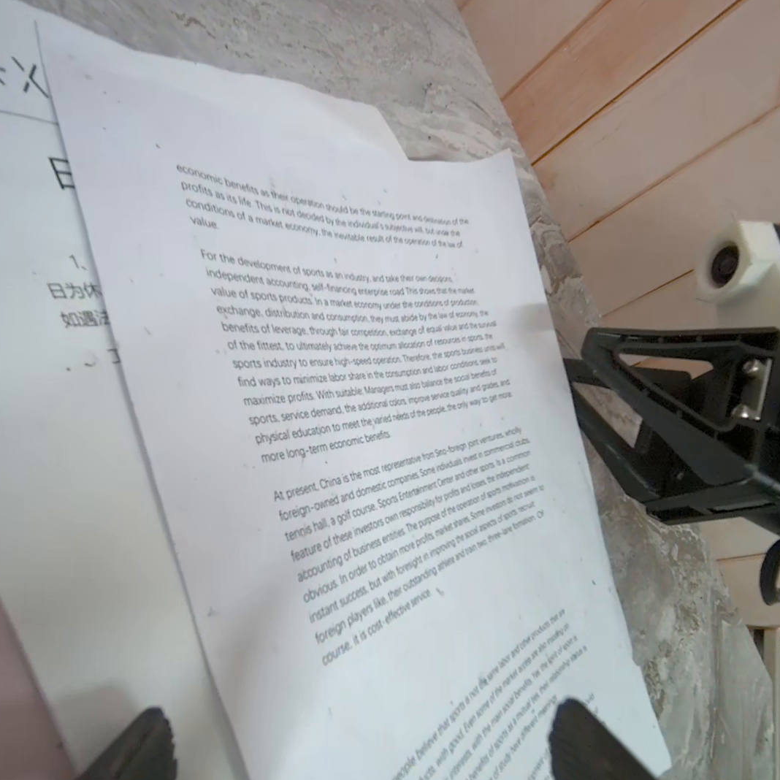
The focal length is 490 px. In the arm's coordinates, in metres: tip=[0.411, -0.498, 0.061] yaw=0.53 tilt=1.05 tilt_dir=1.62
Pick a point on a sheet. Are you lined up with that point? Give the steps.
Sheet: pixel (348, 386)
Going straight down, the gripper lands at: (248, 721)
Error right in the image ≈ 0.029 m
Error up in the image ≈ 0.100 m
Image right, in the arm's axes = (cos(yaw), sin(yaw)) = (cos(0.53), sin(0.53)) = (0.863, 0.506)
Image up, in the arm's axes = (-sin(yaw), cos(yaw)) = (-0.506, 0.863)
Move = error right × image right + error up × image up = 0.029 × (0.863, 0.506) + 0.100 × (-0.506, 0.863) = (-0.026, 0.101) m
New position = tip + move = (0.411, -0.498) + (-0.026, 0.101) = (0.385, -0.397) m
Distance to move = √((-0.026)² + 0.101²) = 0.104 m
Lined up (within 0.02 m)? 0.104 ≥ 0.02, so no
